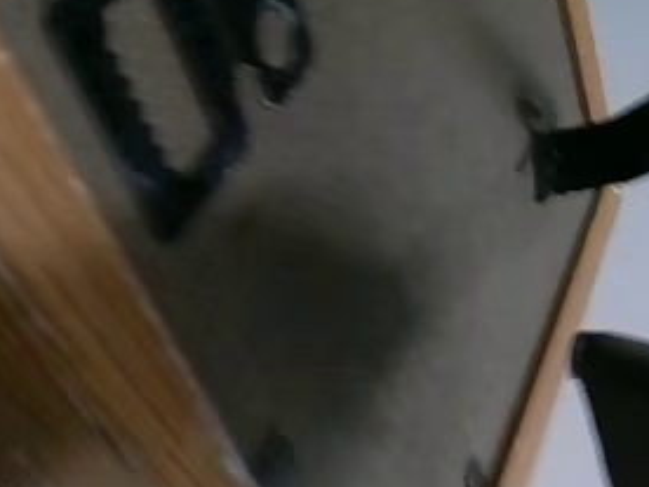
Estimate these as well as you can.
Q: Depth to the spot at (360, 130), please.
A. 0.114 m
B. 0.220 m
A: A
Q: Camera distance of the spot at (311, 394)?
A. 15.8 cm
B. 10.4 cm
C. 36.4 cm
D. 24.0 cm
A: B
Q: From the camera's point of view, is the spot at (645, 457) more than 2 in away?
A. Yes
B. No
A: A
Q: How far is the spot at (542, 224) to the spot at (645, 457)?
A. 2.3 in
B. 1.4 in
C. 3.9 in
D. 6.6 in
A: C
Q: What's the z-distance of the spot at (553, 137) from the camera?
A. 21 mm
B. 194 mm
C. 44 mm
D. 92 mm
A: B
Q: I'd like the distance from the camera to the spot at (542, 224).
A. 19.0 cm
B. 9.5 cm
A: A
